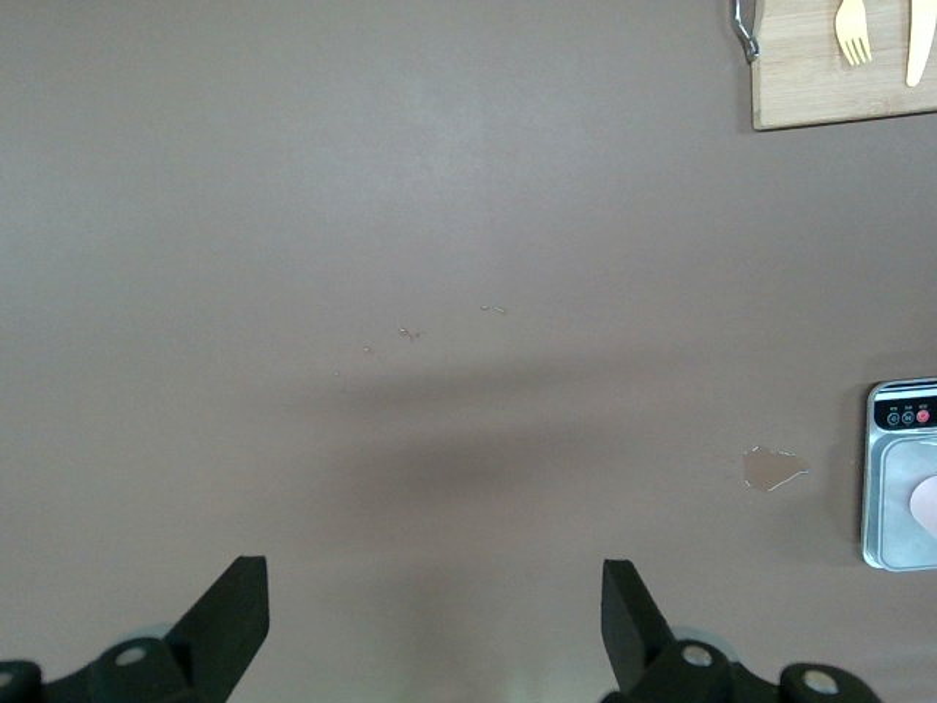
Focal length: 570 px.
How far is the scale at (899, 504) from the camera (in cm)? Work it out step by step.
Actual span ≈ 19.6 cm
Edge pixels: (899, 381), (899, 570)
Span in pixels = 570 − 381 = 189 px
Depth = focal length × actual span ÷ span in pixels = 570 × 19.6 ÷ 189 = 59.1 cm
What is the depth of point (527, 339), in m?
0.565
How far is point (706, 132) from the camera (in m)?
0.526
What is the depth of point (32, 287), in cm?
55.4
